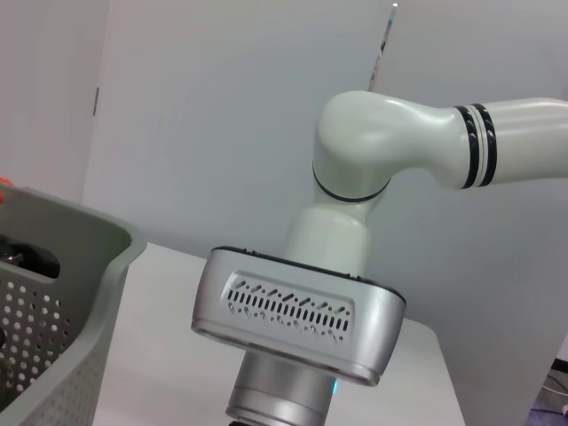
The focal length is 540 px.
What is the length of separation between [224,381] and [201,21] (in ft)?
1.639

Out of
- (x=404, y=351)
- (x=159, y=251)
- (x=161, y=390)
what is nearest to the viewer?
(x=161, y=390)

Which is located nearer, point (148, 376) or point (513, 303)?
point (148, 376)

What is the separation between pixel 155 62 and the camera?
794mm

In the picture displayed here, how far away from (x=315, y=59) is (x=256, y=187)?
0.211 metres

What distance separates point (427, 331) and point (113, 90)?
580 mm

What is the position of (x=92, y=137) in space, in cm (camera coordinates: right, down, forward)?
(-28.2, -12.1, 82.8)

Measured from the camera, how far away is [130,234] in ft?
1.172

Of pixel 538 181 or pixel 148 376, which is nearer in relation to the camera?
pixel 148 376

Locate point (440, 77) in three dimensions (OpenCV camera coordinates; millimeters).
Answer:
(228, -195, 764)

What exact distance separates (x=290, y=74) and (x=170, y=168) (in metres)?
0.232

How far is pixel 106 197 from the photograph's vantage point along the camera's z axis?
0.856m

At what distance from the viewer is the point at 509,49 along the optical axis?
0.740 meters

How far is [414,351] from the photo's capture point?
719 millimetres

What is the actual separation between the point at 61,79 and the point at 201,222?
290 mm

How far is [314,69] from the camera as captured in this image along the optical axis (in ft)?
2.567

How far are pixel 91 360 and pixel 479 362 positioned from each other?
708mm

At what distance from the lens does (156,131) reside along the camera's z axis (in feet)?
2.704

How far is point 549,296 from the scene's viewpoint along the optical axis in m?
0.818

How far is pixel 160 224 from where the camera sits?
868mm

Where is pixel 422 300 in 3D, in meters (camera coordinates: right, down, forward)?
(0.227, 0.132, 0.852)

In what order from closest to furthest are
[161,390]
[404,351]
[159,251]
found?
[161,390] → [404,351] → [159,251]

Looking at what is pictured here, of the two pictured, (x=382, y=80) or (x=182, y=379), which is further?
(x=382, y=80)
